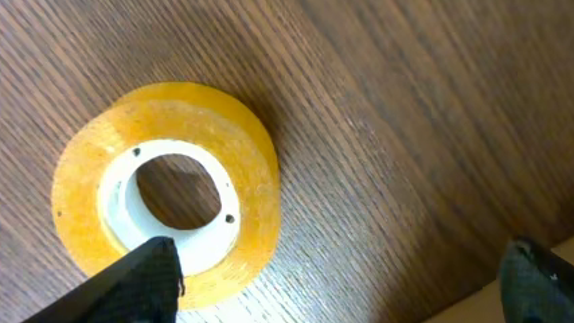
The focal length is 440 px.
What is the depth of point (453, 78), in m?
0.127
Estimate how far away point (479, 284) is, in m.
0.147
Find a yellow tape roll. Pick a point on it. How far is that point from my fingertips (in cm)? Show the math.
Where the fingertips would meet: at (343, 258), depth ~ 9.5 cm
Yellow tape roll: at (176, 117), depth ~ 10.1 cm
Ahead = object depth - fingertip depth = 10.1 - 9.5 = 0.6 cm
Right of the fingertips ~ -3.9 cm
Down from the fingertips ~ -3.0 cm
Distance = sqrt(ahead**2 + right**2 + down**2) = sqrt(0.6**2 + (-3.9)**2 + (-3.0)**2) = 5.0 cm
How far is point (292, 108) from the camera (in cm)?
12.3
